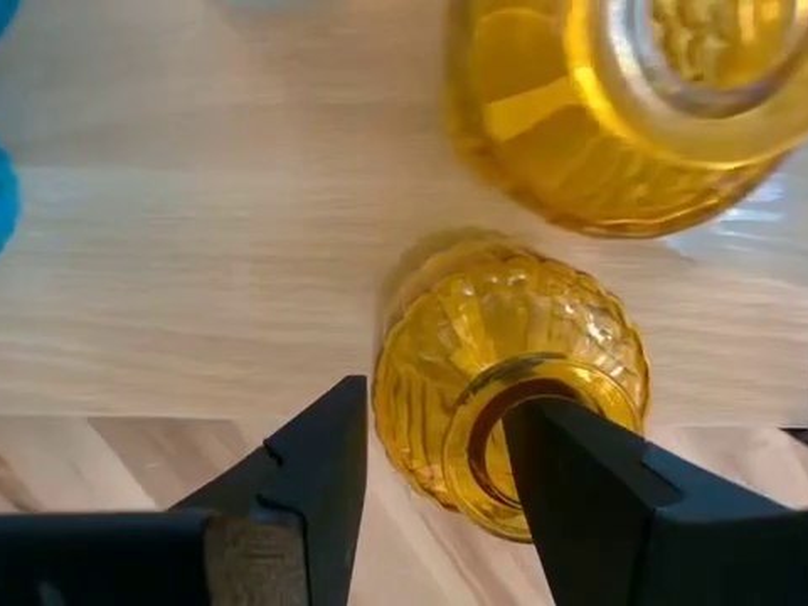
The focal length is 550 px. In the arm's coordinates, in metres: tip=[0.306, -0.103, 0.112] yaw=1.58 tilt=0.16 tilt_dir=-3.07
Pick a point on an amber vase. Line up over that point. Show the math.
Amber vase: pixel (509, 396)
Spot straight below the gripper: (448, 397)
Error right in the image ≈ 0.011 m
Error up in the image ≈ 0.003 m
Image right, in the arm's axes = (cos(yaw), sin(yaw)) = (cos(1.58), sin(1.58)) = (-0.009, 1.000)
Image up, in the arm's axes = (-sin(yaw), cos(yaw)) = (-1.000, -0.009)
Move = error right * image right + error up * image up = 0.011 * (-0.009, 1.000) + 0.003 * (-1.000, -0.009) = (-0.003, 0.011) m
Goal = tip + move = (0.306, -0.103) + (-0.003, 0.011) = (0.303, -0.092) m
Length of the move = sqrt((-0.003)^2 + 0.011^2) = 0.011 m
Lined up already (within 0.02 m)? 0.011 < 0.02, so yes
